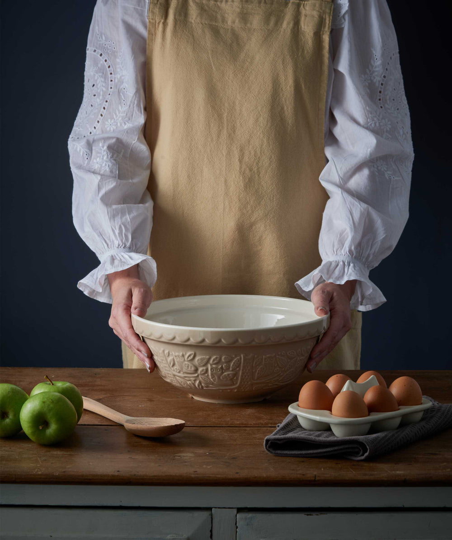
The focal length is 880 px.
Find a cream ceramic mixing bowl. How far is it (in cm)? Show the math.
Pixel: (231, 343)
Edges: (146, 343), (315, 343)
Span in the image = 315 - 146 = 169 px
Real span ≈ 24.8 cm
Depth = focal length * real span / span in the image = 880 * 24.8 / 169 = 129.1 cm
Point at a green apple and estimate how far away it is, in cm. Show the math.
Pixel: (48, 417)
Edges: (21, 417), (76, 418)
Span in the image = sqrt((76 - 21)^2 + (418 - 417)^2) = 55 px
Real span ≈ 7.4 cm
Depth = focal length * real span / span in the image = 880 * 7.4 / 55 = 118.4 cm
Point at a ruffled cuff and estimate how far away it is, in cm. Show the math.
Pixel: (341, 276)
Edges: (308, 273), (385, 298)
Span in the image = sqrt((385 - 308)^2 + (298 - 273)^2) = 81 px
Real span ≈ 14.4 cm
Depth = focal length * real span / span in the image = 880 * 14.4 / 81 = 156.4 cm
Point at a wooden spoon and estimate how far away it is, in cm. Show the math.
Pixel: (137, 422)
Edges: (83, 406), (179, 431)
Span in the image = sqrt((179 - 83)^2 + (431 - 406)^2) = 99 px
Real span ≈ 13.8 cm
Depth = focal length * real span / span in the image = 880 * 13.8 / 99 = 122.7 cm
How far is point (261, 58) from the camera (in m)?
1.70
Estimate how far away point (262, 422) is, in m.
1.28
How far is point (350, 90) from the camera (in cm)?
166.9
